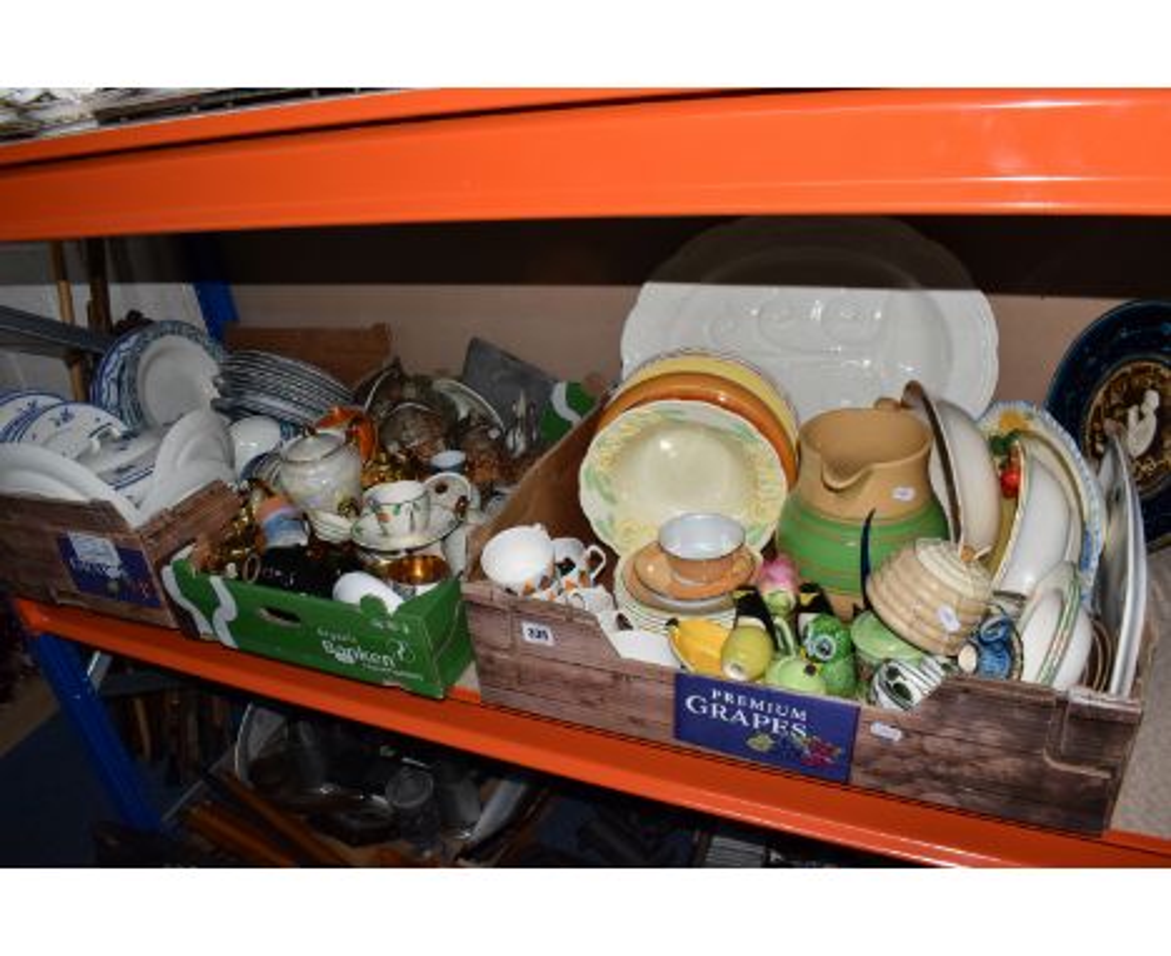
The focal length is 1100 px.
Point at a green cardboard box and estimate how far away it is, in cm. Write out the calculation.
Position in the image: (334, 629)
Edge pixels: (171, 596), (471, 654)
Span in pixels = √((471 − 171)² + (654 − 596)²) = 306 px
Real span ≈ 33.2 cm
Depth = focal length × real span ÷ span in pixels = 1100 × 33.2 ÷ 306 = 119.3 cm
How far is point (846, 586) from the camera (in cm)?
111.4
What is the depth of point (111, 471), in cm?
131.3
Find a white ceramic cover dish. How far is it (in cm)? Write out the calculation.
Position in the image: (826, 314)
Edge pixels: (646, 289), (997, 334)
Span in pixels = √((997 − 646)² + (334 − 289)²) = 354 px
Real span ≈ 42.8 cm
Depth = focal length × real span ÷ span in pixels = 1100 × 42.8 ÷ 354 = 133.0 cm
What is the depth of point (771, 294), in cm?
135.1
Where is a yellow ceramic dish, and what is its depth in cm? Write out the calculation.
Position in the image: (679, 474)
Edge pixels: (579, 476), (784, 471)
Span in pixels = √((784 − 579)² + (476 − 471)²) = 205 px
Real span ≈ 23.3 cm
Depth = focal length × real span ÷ span in pixels = 1100 × 23.3 ÷ 205 = 125.0 cm
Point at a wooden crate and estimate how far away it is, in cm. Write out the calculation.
Position in the image: (889, 747)
Edge pixels: (464, 591), (1119, 787)
Span in pixels = √((1119 − 464)² + (787 − 591)²) = 684 px
Real span ≈ 60.7 cm
Depth = focal length × real span ÷ span in pixels = 1100 × 60.7 ÷ 684 = 97.6 cm
